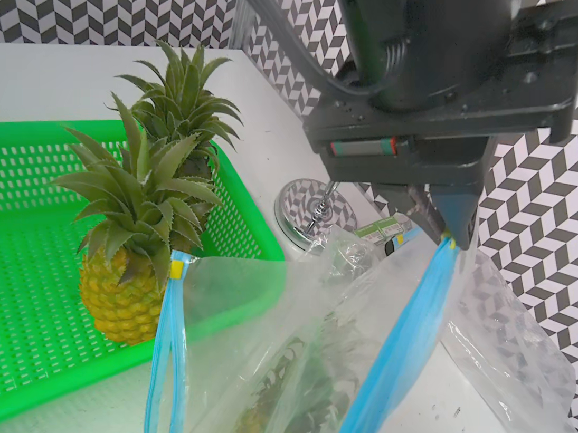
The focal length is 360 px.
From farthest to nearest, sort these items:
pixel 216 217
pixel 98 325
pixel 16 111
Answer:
pixel 16 111, pixel 216 217, pixel 98 325

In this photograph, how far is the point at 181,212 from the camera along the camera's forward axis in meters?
0.26

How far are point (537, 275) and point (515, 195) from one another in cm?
11.7

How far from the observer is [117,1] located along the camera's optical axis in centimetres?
67.5

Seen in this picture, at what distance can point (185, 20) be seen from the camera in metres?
0.79

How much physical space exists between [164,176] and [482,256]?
19.76 inches

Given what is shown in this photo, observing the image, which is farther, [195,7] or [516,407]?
[195,7]

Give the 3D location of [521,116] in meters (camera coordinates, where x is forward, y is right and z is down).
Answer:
(0.123, 0.078, -0.030)

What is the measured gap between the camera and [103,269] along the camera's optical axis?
29.0cm

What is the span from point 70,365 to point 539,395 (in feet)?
1.94

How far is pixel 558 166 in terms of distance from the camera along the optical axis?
48.0 cm

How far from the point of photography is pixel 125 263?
274mm

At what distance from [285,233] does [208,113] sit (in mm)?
250

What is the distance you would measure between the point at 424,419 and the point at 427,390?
4.4cm

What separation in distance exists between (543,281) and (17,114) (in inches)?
30.82

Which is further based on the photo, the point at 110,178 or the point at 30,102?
the point at 30,102

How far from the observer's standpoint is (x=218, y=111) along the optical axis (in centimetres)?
38.3

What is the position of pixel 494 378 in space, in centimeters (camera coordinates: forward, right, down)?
(49.2, 30.3, 22.4)

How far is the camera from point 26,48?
60.8cm

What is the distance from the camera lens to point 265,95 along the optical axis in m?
0.82

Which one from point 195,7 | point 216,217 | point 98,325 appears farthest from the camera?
point 195,7

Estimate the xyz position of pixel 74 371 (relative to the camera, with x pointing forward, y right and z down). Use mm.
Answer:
(263, -166, 113)

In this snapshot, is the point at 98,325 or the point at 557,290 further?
the point at 557,290
